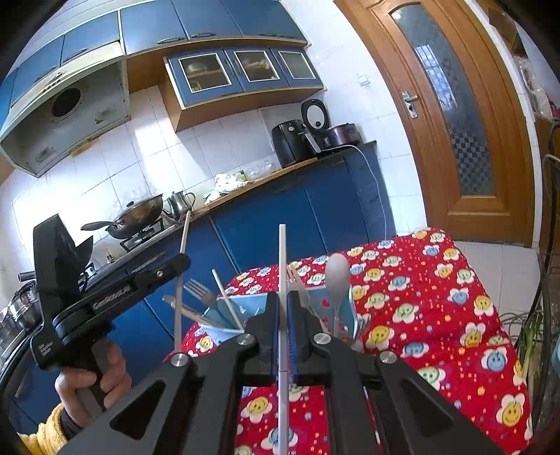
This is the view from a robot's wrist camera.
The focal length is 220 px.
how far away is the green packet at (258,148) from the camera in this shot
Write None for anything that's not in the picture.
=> None
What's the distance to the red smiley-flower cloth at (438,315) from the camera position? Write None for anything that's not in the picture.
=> 0.221 metres
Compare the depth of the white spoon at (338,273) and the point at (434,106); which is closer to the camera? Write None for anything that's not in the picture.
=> The white spoon at (338,273)
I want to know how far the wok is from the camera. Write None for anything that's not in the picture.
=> 0.757 metres
